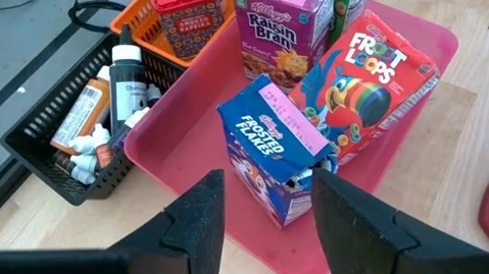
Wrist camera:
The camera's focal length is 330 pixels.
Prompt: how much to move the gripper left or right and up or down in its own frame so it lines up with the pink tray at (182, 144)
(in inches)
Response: 2.5 in to the left, 3.1 in down.

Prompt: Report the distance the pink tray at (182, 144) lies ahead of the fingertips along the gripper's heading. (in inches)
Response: Roughly 8.3 in.

